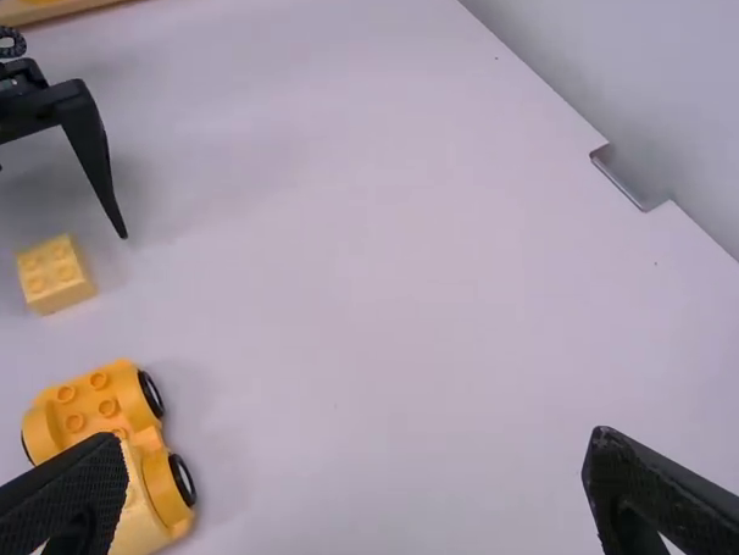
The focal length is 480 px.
How much do the fingers need to go left or right to get in line with the block located at (x=54, y=276) (inches)? Number only. Use signs: + is right. -> -6.8
Along the approach direction, how far is the block located at (x=54, y=276) past the fingertips (inches)? Number only. -> 7.0
